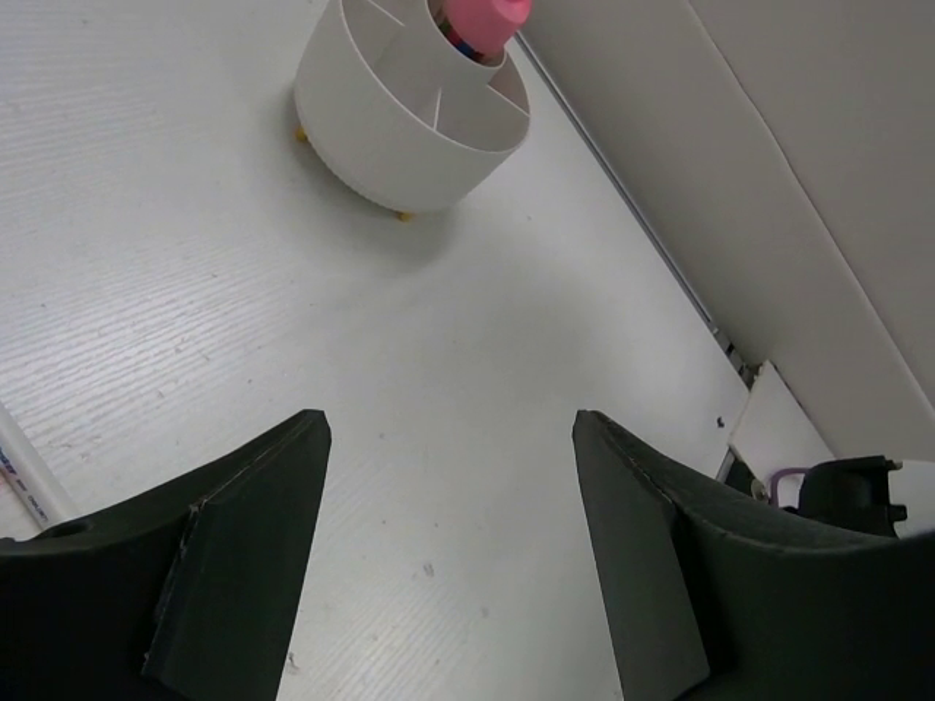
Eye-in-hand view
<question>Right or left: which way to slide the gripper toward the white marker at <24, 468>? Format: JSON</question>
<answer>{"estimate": "left"}</answer>
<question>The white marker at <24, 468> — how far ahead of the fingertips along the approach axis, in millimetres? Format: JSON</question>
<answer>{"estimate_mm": 28}</answer>
